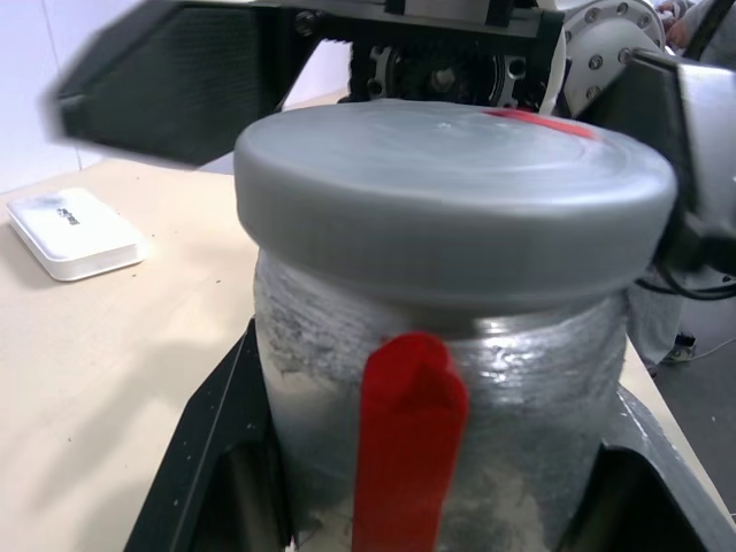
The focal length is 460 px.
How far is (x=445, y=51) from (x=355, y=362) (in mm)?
95

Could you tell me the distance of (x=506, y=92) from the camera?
122mm

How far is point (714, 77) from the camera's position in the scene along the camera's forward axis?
0.07 metres

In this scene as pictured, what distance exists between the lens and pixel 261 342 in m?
0.06

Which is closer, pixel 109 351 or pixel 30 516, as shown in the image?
pixel 30 516

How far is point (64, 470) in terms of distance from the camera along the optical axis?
21.3cm

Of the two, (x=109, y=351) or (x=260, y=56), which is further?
(x=109, y=351)

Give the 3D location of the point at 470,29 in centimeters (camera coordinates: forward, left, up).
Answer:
(11.1, -2.6, 6.2)

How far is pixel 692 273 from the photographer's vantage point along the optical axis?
0.06 m

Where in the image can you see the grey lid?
[453, 197]

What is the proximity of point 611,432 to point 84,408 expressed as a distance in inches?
10.61

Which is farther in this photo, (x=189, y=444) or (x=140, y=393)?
(x=140, y=393)

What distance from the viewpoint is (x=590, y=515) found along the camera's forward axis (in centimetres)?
6.4

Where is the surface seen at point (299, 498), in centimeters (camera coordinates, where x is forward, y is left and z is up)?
(6.3, 1.0, -3.1)

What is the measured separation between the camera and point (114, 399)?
0.837 ft

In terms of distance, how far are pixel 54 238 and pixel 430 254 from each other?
1.256 feet

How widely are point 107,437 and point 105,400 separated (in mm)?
30

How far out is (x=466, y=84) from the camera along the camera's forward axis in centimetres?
12.3
